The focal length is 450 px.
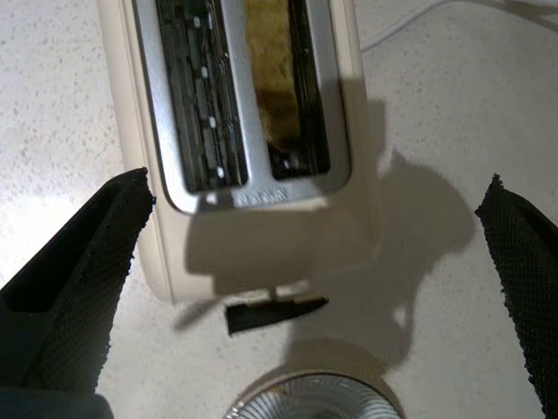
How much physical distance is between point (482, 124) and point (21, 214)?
385 mm

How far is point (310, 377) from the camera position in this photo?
343 mm

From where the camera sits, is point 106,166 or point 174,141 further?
point 106,166

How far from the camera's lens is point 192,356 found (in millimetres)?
348

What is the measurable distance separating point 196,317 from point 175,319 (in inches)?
0.66

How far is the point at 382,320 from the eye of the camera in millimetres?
374

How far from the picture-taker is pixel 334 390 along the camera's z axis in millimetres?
345

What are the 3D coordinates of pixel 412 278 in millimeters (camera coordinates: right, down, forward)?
(114, 59, 380)

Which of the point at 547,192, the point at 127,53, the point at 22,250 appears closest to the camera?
the point at 127,53

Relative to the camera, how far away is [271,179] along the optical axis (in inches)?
7.22

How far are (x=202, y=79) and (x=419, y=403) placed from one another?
32.7cm

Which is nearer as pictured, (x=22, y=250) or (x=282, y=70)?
(x=282, y=70)

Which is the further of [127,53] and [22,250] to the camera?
[22,250]

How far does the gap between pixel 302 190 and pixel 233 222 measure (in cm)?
3.1

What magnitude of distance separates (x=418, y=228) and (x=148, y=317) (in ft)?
0.770

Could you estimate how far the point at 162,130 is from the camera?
18.0 centimetres

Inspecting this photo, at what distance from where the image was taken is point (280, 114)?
18.5 cm

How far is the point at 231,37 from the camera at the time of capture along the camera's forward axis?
18.2cm

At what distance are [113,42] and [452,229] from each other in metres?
0.312

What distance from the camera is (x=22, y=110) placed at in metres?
0.328

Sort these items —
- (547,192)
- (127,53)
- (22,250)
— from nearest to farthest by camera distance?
1. (127,53)
2. (22,250)
3. (547,192)

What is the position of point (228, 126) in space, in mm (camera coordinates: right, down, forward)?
(-21, -34, 183)

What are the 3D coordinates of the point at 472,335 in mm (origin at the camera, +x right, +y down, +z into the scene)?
(169, 111, 389)
